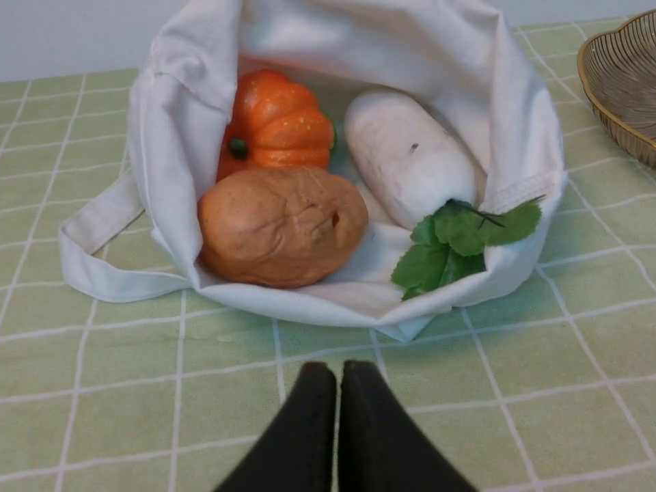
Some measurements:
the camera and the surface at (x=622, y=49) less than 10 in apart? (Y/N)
N.
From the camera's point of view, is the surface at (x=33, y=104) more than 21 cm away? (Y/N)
Y.
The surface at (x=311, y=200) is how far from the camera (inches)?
10.9 in.
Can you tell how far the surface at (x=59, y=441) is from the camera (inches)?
10.0 in.
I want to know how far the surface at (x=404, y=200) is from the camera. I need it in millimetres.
306 mm.
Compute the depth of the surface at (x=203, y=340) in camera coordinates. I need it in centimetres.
29.1 cm.
